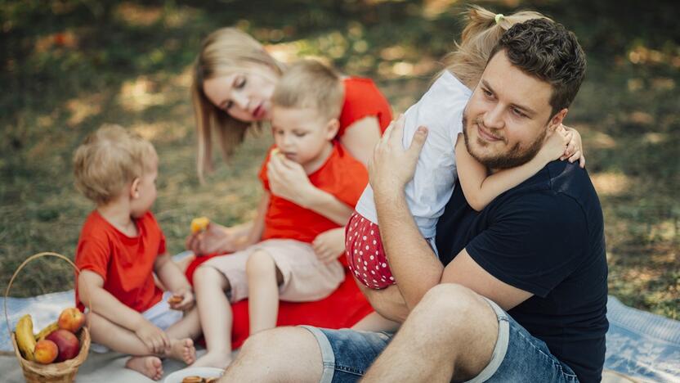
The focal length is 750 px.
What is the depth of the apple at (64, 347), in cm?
317.4
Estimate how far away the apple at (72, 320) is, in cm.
326.0
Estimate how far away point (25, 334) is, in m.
3.184
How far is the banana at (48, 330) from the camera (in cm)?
330.7
